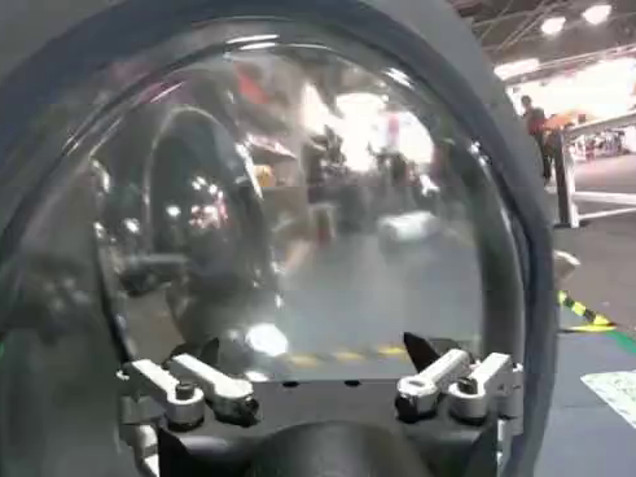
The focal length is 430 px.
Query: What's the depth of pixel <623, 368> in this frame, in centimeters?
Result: About 125.3 centimeters from the camera.
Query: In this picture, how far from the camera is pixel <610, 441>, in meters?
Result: Somewhere near 0.952 meters.
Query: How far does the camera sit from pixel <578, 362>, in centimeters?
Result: 132.6 centimeters from the camera.
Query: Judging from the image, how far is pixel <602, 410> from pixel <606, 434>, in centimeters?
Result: They're about 10.0 centimeters apart.
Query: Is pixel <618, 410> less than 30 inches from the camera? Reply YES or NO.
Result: NO.
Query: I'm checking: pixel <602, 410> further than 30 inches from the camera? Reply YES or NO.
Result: YES.
